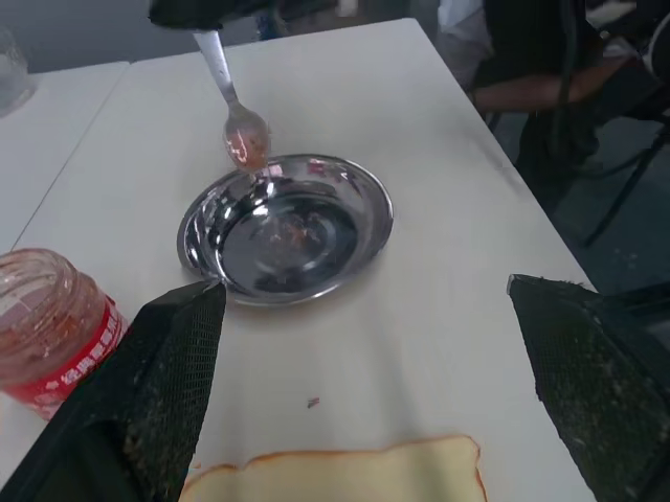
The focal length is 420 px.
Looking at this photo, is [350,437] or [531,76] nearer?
[350,437]

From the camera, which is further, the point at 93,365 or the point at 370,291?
the point at 370,291

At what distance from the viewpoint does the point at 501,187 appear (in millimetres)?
303

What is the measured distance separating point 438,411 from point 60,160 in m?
0.41

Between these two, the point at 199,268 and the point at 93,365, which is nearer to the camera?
the point at 93,365

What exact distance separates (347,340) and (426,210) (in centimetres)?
11.7

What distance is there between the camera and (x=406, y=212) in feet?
0.96

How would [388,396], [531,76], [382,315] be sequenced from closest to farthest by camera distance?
1. [388,396]
2. [382,315]
3. [531,76]

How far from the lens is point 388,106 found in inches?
15.78

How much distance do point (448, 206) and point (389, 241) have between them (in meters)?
0.05

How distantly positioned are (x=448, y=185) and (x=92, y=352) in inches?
9.85

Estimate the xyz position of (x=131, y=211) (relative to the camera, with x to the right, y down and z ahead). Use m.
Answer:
(-0.163, -0.033, 0.327)

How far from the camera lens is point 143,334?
0.07 metres

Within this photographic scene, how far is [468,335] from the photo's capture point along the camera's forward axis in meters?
0.22

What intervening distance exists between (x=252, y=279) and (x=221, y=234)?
0.152 ft

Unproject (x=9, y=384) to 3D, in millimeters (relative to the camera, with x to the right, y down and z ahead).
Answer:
(-136, 55, 171)

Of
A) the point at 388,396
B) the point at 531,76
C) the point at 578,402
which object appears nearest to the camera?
the point at 578,402

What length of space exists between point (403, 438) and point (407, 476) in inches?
0.84

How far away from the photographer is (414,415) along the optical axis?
0.20m

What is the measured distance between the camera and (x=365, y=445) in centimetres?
18.9

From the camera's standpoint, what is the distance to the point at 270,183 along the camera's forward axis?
300 mm

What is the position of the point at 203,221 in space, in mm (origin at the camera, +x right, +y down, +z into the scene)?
(-89, -22, 280)

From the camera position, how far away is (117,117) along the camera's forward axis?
45.0 cm
